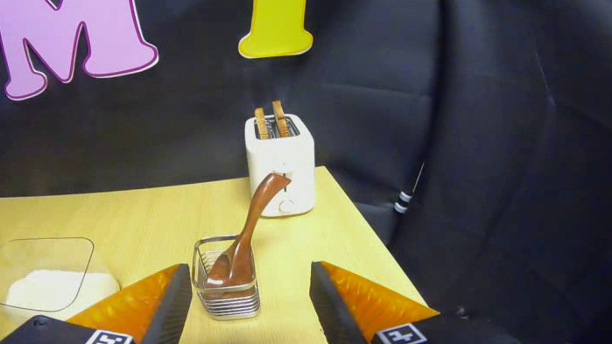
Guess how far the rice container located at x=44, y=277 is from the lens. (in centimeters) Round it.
around 30 cm
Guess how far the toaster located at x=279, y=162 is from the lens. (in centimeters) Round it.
around 48 cm
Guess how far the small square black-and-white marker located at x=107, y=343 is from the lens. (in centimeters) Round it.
around 6 cm
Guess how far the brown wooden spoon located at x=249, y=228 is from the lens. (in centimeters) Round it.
around 34 cm
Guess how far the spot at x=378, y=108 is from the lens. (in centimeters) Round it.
around 64 cm
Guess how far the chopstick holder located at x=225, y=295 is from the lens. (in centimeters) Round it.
around 30 cm
